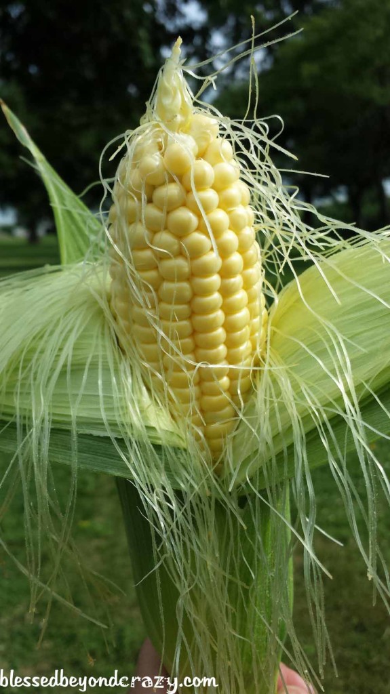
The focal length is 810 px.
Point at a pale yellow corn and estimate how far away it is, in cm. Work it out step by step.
Location: (189, 273)
Endpoints: (176, 123), (214, 457)
Size in pixels = sqrt((214 - 176)^2 + (457 - 123)^2) = 336 px
Real size ≈ 10.5 cm
Depth = focal length * real size / size in pixels = 810 * 10.5 / 336 = 25.3 cm
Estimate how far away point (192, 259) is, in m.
0.25
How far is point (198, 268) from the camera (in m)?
0.25
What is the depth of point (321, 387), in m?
0.26
